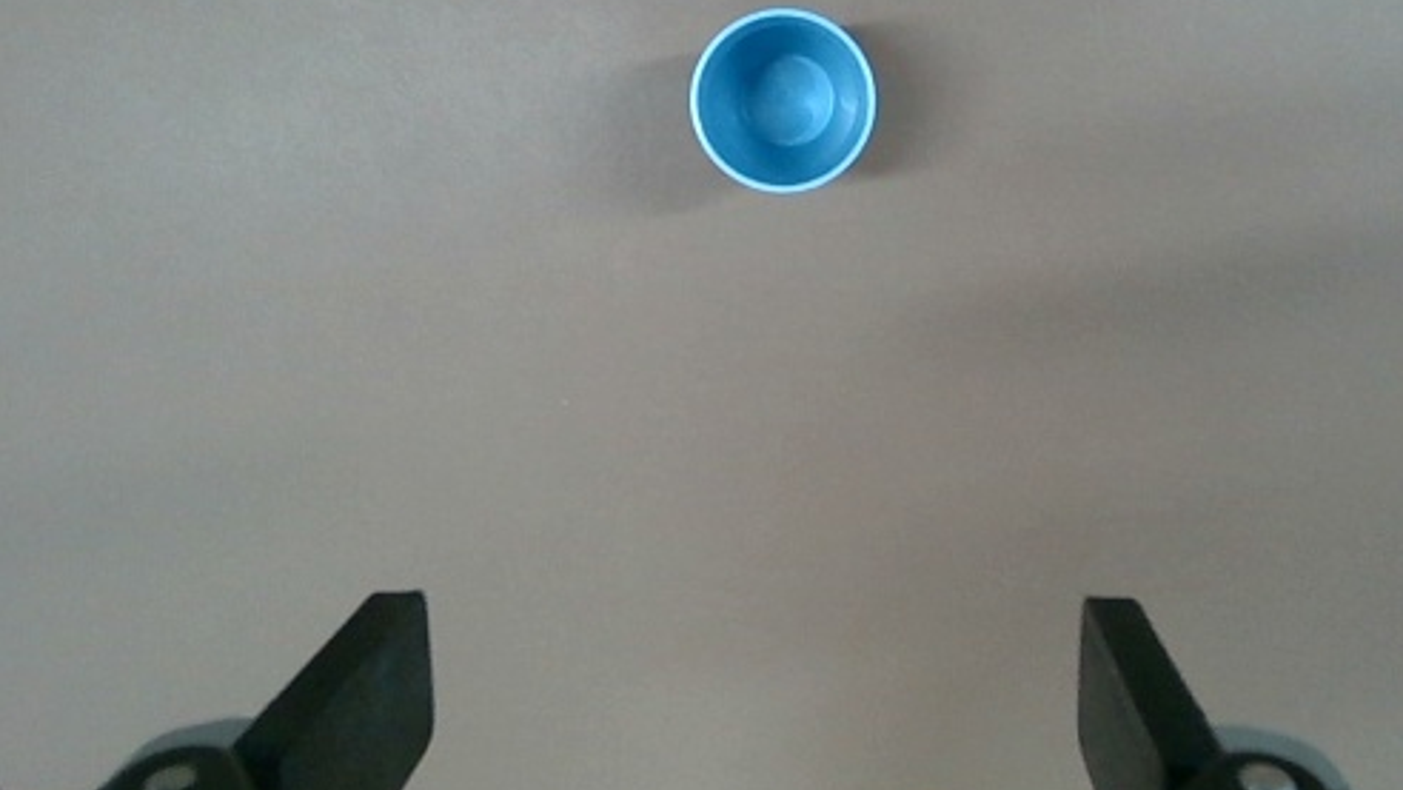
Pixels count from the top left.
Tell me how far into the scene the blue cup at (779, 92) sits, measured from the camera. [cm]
About 52.5 centimetres from the camera.
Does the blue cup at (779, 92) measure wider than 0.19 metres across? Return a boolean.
False
